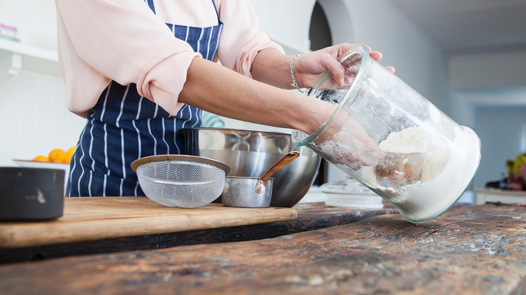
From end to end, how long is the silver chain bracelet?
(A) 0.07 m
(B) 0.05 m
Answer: (A) 0.07 m
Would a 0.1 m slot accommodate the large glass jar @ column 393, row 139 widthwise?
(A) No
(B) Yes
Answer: (A) No
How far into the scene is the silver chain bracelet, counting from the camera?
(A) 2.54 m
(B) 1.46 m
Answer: (B) 1.46 m
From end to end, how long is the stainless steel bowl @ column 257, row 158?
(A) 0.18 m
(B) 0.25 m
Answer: (B) 0.25 m
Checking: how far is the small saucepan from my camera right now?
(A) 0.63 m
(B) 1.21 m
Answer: (B) 1.21 m
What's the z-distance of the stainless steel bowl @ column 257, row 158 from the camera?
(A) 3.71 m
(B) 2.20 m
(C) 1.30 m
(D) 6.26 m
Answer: (C) 1.30 m
